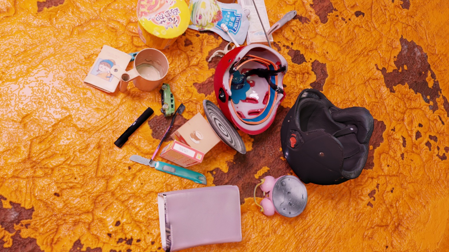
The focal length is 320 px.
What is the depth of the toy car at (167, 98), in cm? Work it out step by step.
Opposite edges: (165, 83), (167, 116)
Physical size parallel to the image plane ~ 9.0 cm
Size in pixels = sqrt((167 - 165)**2 + (116 - 83)**2) = 33 px
Distance from the camera = focal length * physical size / size in pixels = 320 * 9.0 / 33 = 87.3 cm
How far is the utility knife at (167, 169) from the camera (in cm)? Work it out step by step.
Opposite edges: (130, 156), (206, 181)
Physical size parallel to the image plane ~ 21.1 cm
Size in pixels = sqrt((206 - 130)**2 + (181 - 156)**2) = 80 px
Distance from the camera = focal length * physical size / size in pixels = 320 * 21.1 / 80 = 84.4 cm
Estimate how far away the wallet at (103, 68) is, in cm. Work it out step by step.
Opposite edges: (117, 49), (98, 88)
Physical size parallel to the image plane ~ 11.2 cm
Size in pixels = sqrt((117 - 98)**2 + (88 - 49)**2) = 43 px
Distance from the camera = focal length * physical size / size in pixels = 320 * 11.2 / 43 = 83.3 cm
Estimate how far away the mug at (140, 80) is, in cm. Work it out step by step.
Opposite edges: (155, 49), (123, 91)
Physical size parallel to the image plane ~ 13.6 cm
Size in pixels = sqrt((155 - 123)**2 + (91 - 49)**2) = 53 px
Distance from the camera = focal length * physical size / size in pixels = 320 * 13.6 / 53 = 82.1 cm
